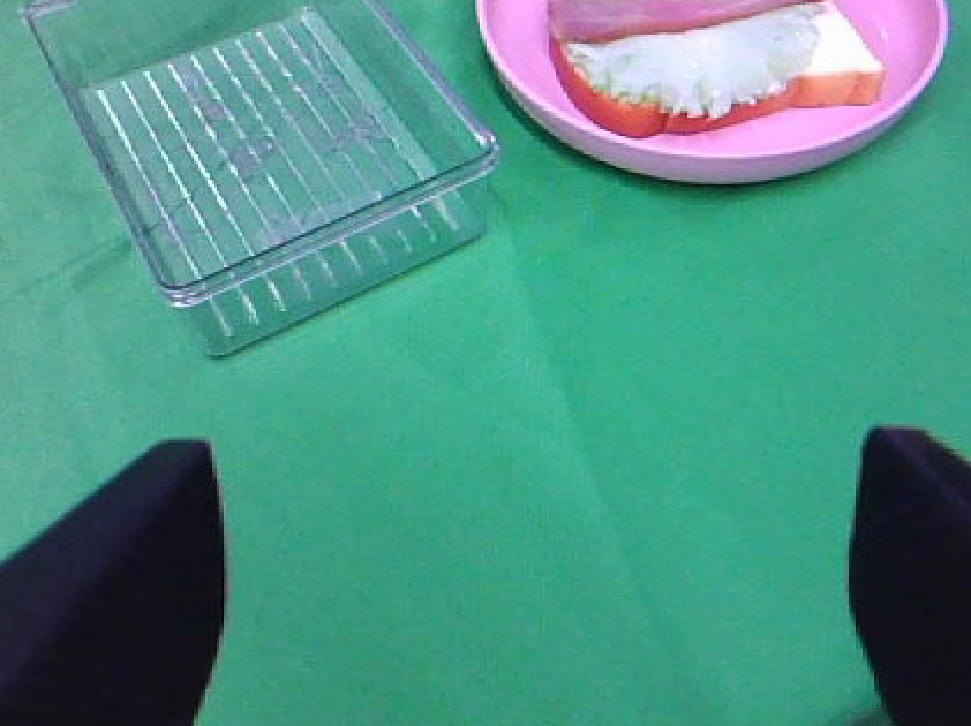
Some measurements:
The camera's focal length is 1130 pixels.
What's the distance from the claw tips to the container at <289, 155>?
about 0.396 m
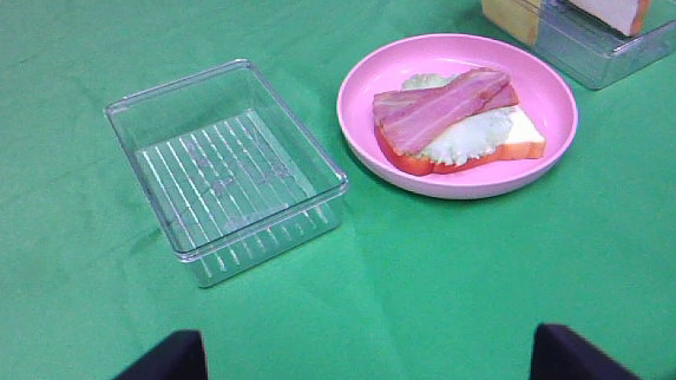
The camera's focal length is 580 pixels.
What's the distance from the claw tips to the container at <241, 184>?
about 0.396 m
